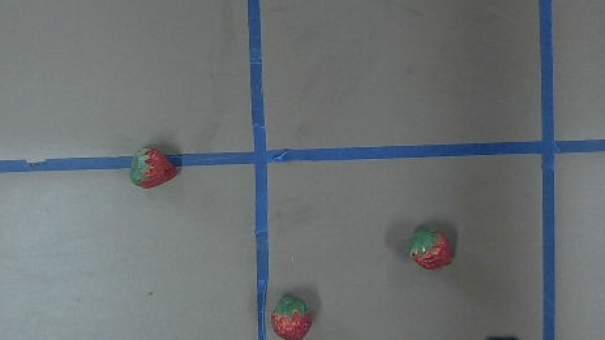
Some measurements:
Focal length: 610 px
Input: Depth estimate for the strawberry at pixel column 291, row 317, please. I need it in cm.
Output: about 47.5 cm
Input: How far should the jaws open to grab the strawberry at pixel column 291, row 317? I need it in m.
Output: about 0.031 m
